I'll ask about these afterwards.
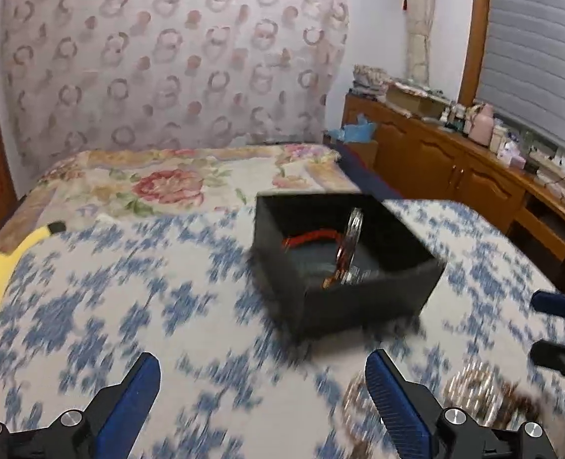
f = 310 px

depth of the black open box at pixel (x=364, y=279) 7.8 in from the camera.
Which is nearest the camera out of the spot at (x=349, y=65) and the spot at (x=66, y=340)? The spot at (x=66, y=340) is in front.
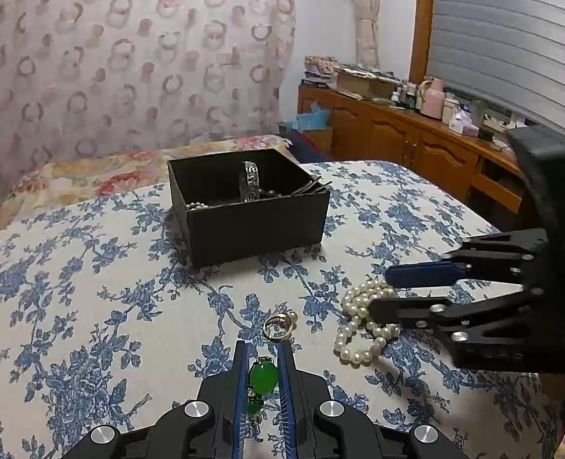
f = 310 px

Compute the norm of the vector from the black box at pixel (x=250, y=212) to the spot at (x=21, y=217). Close to 38.6 in.
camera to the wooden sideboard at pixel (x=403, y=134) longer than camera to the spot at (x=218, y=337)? Yes
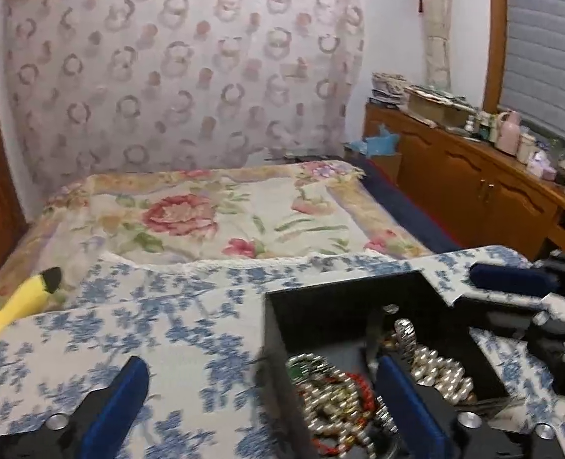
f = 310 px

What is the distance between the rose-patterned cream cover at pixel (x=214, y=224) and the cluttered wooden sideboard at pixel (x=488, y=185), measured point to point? Straight line: 49.7 in.
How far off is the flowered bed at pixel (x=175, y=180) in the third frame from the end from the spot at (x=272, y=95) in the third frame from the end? 48.9 in
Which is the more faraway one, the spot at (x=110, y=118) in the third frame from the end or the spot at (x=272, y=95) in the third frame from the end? It would be the spot at (x=272, y=95) in the third frame from the end.
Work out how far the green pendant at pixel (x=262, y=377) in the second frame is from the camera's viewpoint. About 4.4 in.
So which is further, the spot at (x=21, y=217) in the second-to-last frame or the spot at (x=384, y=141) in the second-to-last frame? The spot at (x=384, y=141) in the second-to-last frame is farther.
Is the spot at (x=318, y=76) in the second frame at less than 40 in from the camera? No
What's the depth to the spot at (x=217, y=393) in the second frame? I'd say 3.2 in.
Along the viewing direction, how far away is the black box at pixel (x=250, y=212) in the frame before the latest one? About 9.7 in.
